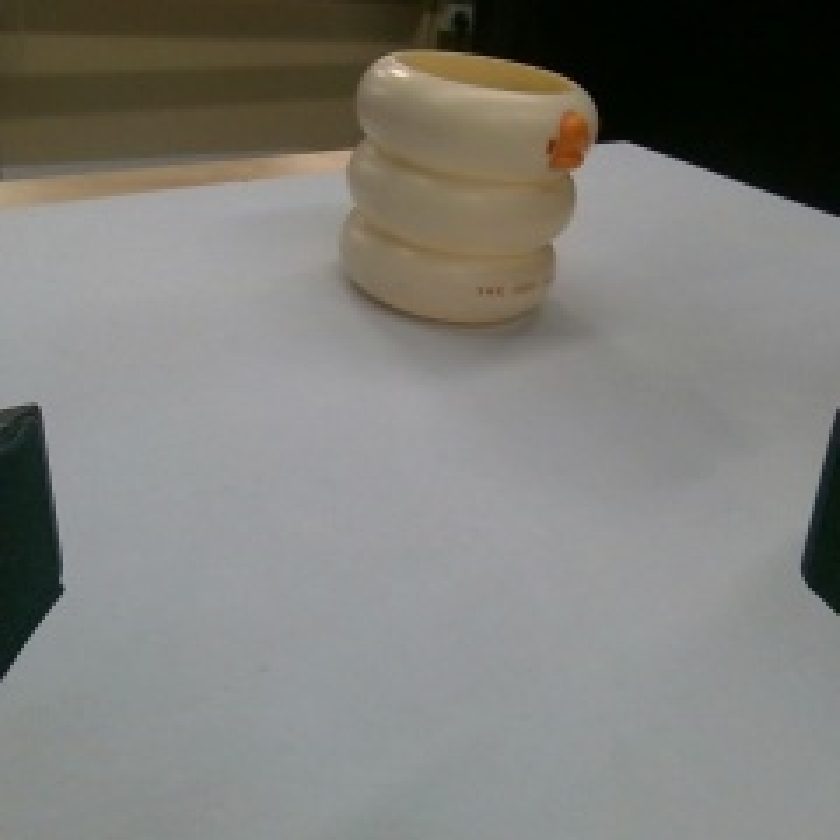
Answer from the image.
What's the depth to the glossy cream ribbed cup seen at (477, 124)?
~0.287 m.
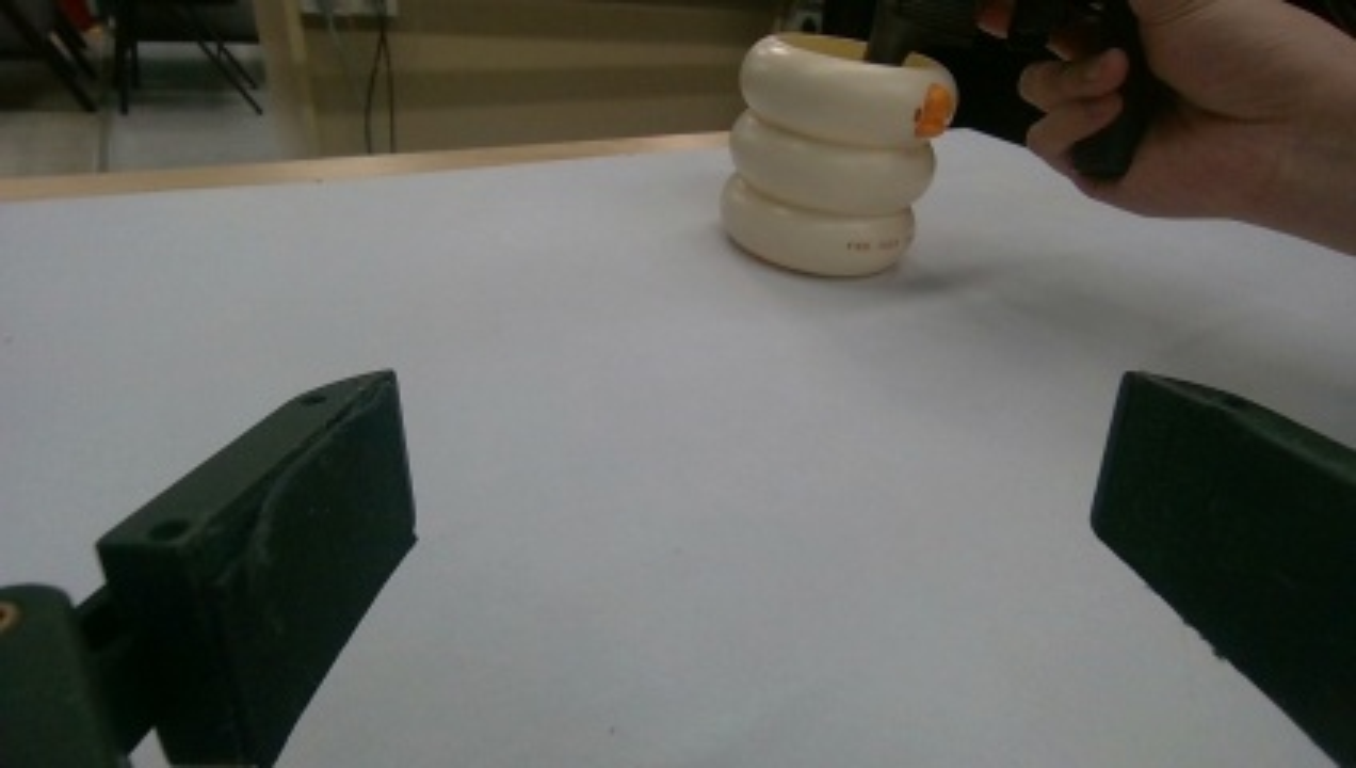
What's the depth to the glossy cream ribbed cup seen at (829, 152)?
~0.312 m.
